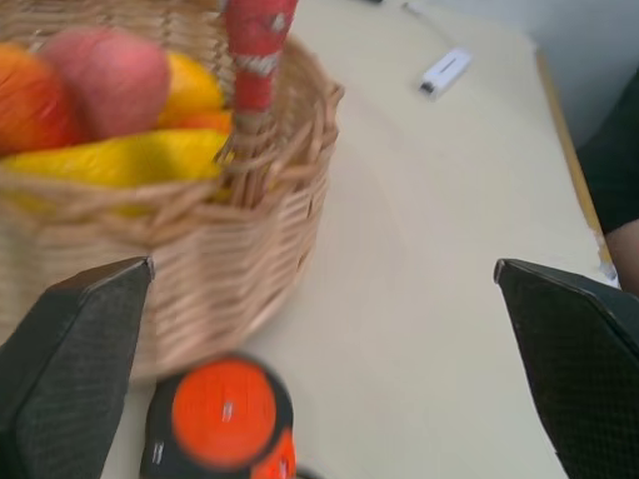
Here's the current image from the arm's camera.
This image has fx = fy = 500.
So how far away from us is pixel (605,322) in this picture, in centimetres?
7.1 centimetres.

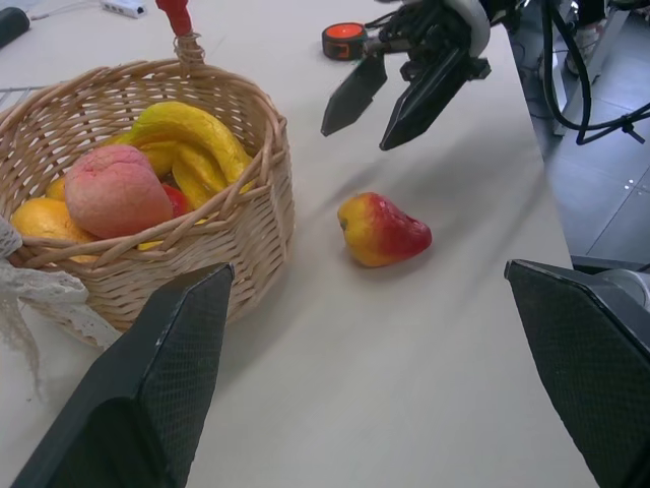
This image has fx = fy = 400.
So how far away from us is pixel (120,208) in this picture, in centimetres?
21.6 centimetres.

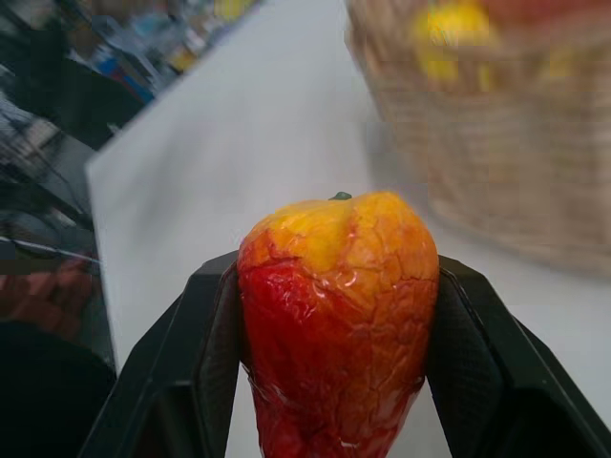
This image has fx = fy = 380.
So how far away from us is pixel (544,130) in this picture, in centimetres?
11.5 centimetres.

